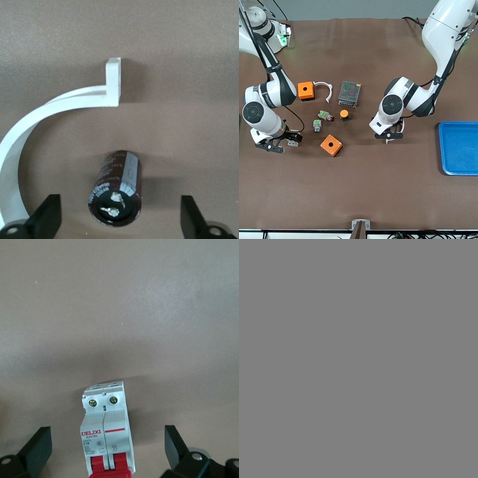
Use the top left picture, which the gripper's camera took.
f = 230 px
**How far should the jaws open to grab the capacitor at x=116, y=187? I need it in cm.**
Approx. 2.8 centimetres.

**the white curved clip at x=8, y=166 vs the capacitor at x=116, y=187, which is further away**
The white curved clip.

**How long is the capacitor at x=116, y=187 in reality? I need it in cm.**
Approx. 5.0 centimetres.

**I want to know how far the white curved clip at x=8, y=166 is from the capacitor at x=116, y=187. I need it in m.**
Approx. 0.082 metres.

